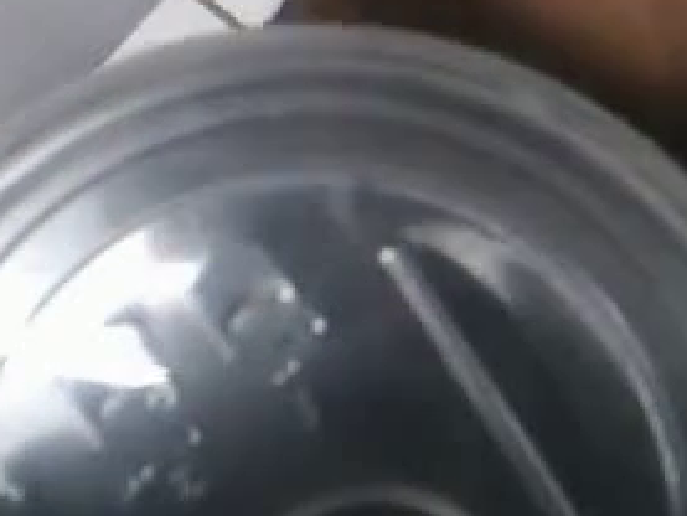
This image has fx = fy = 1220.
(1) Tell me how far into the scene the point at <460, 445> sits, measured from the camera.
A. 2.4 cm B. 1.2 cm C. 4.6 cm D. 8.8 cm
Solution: D
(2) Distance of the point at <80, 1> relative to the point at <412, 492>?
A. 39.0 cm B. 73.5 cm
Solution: B
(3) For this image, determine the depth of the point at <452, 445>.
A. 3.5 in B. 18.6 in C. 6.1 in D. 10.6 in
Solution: A
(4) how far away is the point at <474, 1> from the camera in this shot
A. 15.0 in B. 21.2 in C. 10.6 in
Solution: A
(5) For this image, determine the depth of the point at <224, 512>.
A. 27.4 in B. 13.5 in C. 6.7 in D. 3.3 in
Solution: D
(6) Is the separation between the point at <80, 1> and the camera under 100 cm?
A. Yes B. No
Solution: A
